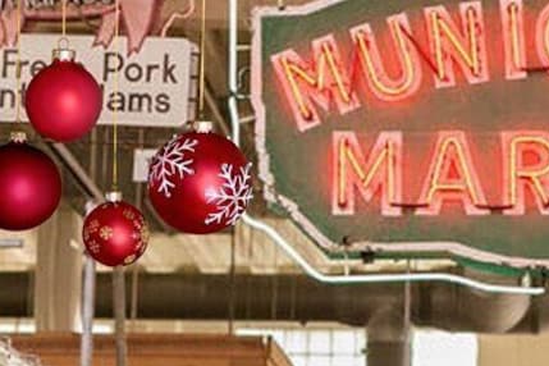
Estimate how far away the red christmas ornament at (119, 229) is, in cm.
769.5
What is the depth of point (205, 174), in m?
6.926
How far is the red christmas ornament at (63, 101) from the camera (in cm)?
653.9
